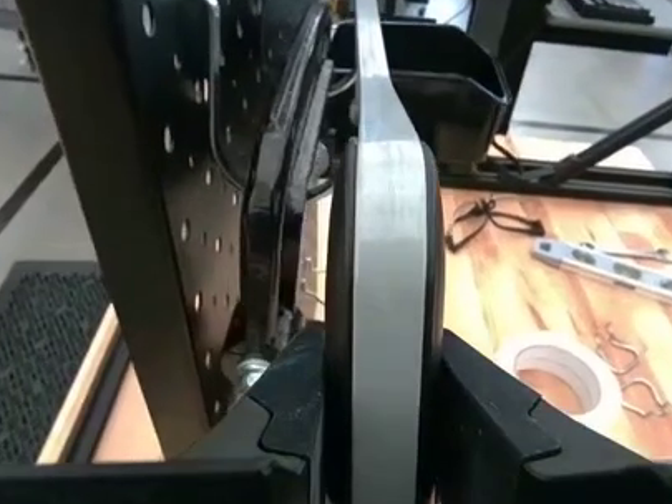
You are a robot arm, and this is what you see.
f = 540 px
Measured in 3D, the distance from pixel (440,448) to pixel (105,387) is 46.5 cm.
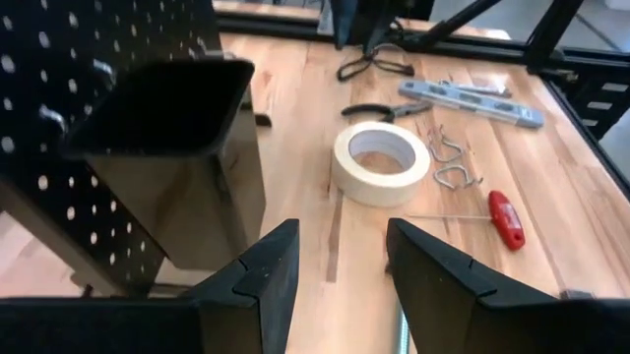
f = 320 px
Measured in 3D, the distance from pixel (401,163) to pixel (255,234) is 23.9 cm.
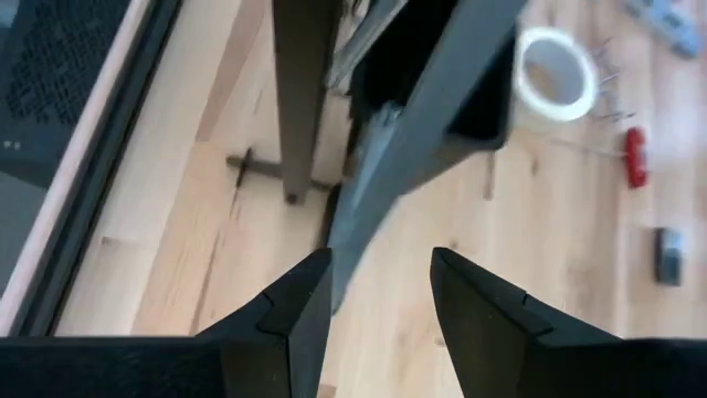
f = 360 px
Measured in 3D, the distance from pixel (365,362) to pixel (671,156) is 47.1 cm.
